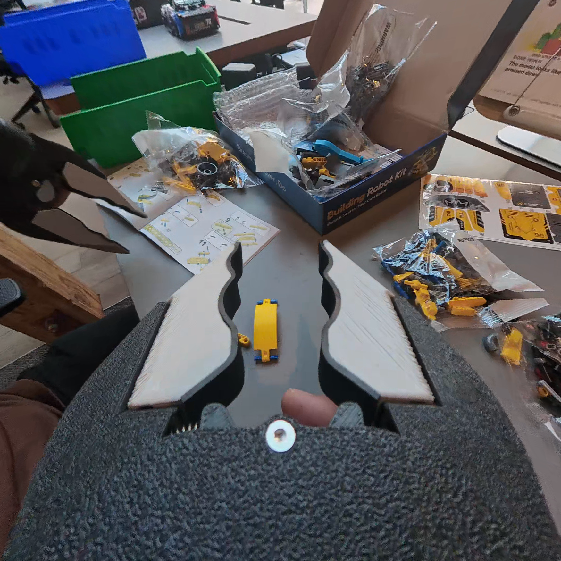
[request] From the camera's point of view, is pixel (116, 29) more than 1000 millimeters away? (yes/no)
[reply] No.
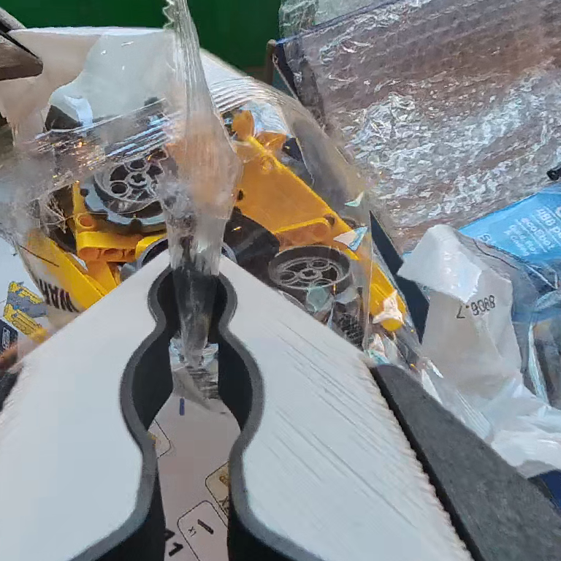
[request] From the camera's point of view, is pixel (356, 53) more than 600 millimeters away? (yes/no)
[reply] No.
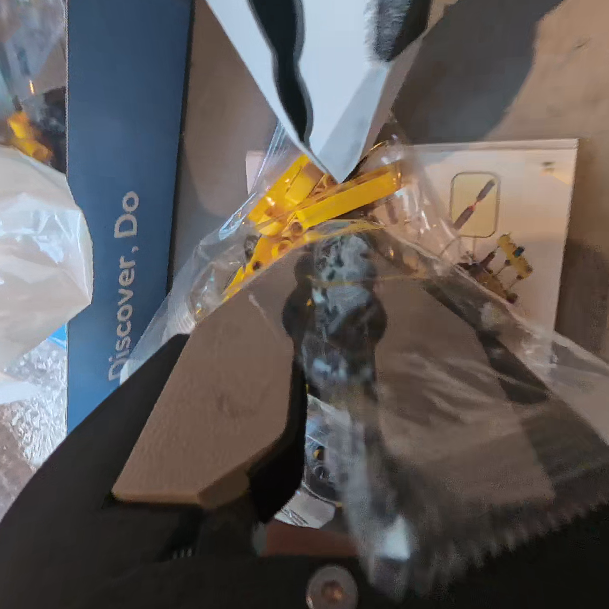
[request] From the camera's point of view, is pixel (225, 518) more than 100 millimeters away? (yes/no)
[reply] No.
